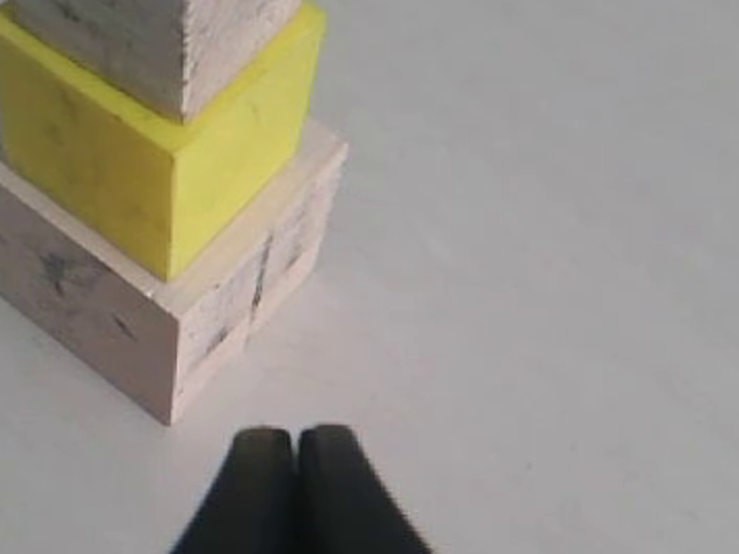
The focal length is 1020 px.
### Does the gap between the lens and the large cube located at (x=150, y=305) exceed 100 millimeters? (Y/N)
Y

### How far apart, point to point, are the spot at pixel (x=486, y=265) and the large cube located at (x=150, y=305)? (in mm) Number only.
158

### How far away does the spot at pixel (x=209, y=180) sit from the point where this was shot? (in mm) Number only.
253

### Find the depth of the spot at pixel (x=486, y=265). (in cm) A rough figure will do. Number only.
39

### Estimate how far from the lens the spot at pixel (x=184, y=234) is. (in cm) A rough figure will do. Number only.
26

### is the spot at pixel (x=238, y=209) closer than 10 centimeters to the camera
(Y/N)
N

